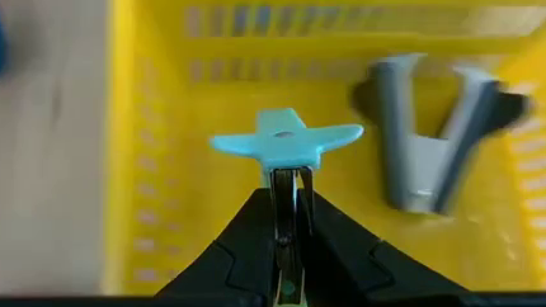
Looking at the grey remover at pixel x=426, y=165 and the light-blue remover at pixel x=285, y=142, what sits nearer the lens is the light-blue remover.
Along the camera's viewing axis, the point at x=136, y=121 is 100 mm out.
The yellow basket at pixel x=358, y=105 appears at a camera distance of 158 mm.
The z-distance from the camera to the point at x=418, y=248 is 153 mm.
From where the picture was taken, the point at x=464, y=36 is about 143 mm away.
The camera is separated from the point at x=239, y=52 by 135 mm.
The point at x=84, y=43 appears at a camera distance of 158 mm.
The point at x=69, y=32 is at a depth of 159 mm.
